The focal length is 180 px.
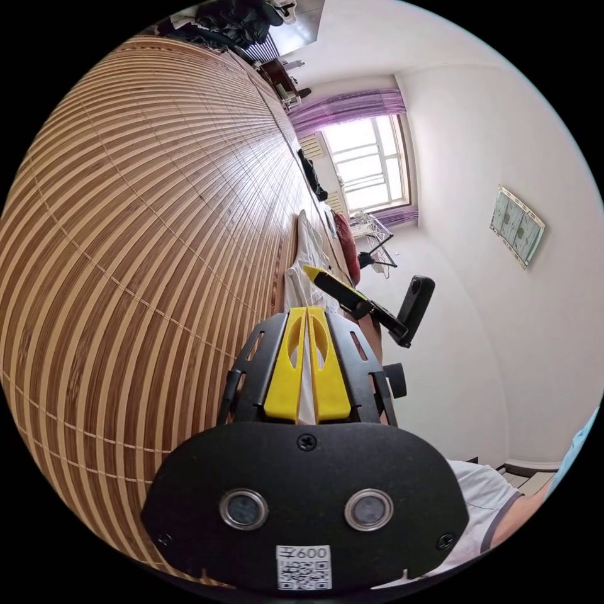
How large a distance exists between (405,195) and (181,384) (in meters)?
5.187

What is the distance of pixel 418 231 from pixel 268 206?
4.904 meters

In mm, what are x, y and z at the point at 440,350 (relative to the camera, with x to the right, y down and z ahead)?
(2349, 709, 2512)

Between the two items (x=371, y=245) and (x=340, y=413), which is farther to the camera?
(x=371, y=245)

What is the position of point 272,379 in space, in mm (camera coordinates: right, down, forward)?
(-14, 31, 75)

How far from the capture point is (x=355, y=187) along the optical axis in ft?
11.331

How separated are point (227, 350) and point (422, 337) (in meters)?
3.466

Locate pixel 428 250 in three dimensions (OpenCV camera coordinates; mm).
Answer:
(2863, -1347, 3401)

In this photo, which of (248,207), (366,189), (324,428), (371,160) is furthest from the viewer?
(366,189)

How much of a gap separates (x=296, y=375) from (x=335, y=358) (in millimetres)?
21

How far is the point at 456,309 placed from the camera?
2.588 meters

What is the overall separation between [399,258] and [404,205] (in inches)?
57.34

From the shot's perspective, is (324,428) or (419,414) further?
(419,414)

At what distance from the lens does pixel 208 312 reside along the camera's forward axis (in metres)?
0.143

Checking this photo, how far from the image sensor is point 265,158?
1.107 ft

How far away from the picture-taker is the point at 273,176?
36.6 cm

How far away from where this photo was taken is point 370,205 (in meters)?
3.799

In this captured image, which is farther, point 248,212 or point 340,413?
point 248,212

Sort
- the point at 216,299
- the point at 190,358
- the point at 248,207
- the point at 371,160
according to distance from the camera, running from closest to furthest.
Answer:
the point at 190,358 → the point at 216,299 → the point at 248,207 → the point at 371,160

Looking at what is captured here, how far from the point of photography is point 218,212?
173 mm

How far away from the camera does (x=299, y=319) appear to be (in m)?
0.115

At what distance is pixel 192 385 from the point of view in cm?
10.9

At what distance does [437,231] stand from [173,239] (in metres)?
4.579
